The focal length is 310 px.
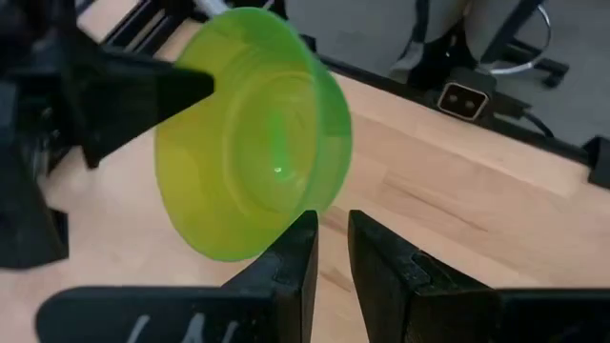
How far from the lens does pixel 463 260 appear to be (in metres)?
0.299

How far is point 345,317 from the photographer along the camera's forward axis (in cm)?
29.2

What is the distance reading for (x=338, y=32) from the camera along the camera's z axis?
1.419 metres

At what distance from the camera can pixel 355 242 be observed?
0.093 meters

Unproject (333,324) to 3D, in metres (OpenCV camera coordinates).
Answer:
(0.024, 0.142, 0.291)

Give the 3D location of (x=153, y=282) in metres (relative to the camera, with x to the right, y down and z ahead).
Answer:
(-0.164, 0.115, 0.328)

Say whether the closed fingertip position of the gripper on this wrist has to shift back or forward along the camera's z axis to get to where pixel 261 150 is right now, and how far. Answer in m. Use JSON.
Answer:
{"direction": "forward", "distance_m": 0.081}

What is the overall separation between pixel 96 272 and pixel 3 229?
0.996ft

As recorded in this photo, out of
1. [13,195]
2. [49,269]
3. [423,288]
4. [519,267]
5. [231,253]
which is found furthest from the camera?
[49,269]

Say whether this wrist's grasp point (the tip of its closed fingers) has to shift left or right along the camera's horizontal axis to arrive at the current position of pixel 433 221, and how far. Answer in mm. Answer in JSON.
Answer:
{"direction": "right", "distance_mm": 119}

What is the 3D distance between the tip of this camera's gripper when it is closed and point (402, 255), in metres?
0.040

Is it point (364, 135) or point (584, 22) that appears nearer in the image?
point (364, 135)

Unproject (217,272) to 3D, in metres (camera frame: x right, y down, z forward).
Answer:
(-0.094, 0.103, 0.324)

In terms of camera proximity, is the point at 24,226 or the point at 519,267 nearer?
the point at 24,226

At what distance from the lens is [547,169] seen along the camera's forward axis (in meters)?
0.323

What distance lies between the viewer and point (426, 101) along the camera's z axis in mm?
370

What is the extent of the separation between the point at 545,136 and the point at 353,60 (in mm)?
1114

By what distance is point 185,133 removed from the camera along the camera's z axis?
0.188m

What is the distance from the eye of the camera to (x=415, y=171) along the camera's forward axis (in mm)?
341

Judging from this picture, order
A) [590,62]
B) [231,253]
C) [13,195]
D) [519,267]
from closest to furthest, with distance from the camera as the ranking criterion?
[13,195], [231,253], [519,267], [590,62]

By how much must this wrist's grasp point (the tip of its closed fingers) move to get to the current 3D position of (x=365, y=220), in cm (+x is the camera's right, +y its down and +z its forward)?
(0.8, -0.5, -1.4)

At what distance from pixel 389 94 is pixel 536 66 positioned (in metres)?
1.123

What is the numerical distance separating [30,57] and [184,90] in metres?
0.066

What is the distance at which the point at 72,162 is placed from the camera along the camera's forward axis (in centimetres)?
40.6

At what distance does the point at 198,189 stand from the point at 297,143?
6.6cm

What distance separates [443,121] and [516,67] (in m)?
0.996

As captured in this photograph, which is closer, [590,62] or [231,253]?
[231,253]
